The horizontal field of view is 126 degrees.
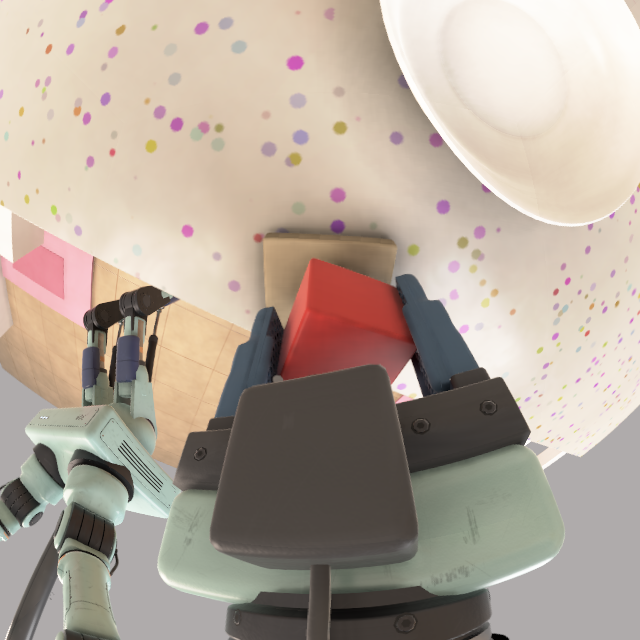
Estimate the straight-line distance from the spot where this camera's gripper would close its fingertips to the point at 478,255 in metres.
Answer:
0.10

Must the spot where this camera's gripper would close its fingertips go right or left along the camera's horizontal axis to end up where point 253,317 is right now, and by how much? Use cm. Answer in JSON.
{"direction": "left", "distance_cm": 5.6}

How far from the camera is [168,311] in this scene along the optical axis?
1208mm

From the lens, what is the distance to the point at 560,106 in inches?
3.84

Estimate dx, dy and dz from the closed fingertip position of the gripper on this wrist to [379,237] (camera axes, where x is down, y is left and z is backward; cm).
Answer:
(-4.4, -2.4, -0.5)

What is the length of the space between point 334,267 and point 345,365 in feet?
0.16

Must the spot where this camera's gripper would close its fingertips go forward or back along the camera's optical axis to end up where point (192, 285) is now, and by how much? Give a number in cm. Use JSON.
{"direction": "forward", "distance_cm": 2.4}

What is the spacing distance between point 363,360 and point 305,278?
4.7 centimetres

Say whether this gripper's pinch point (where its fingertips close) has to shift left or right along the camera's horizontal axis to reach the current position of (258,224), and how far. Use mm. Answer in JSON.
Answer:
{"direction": "left", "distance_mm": 46}

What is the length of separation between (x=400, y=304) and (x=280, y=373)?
63 millimetres

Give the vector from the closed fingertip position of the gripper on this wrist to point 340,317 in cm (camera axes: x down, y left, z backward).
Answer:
(0.3, 0.3, 5.5)

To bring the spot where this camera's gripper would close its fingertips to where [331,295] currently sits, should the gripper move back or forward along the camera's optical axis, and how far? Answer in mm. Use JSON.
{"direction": "back", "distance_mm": 44}

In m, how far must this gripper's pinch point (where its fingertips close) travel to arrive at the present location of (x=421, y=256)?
0.06

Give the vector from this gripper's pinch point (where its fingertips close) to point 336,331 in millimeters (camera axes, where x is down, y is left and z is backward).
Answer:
(8, 5, 52)

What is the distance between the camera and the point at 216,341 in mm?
1302

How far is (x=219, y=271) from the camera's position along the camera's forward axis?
0.18 m

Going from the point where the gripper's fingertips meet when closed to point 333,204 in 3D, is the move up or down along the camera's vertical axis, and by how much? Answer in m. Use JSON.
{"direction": "up", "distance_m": 0.060}

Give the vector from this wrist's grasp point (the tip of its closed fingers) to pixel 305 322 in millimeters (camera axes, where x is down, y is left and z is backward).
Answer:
(5, 16, 54)

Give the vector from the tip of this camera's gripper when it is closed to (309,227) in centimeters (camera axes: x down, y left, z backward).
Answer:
(-4.9, 1.7, -0.2)

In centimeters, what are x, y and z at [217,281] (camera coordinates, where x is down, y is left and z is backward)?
(-2.5, 6.7, -18.0)
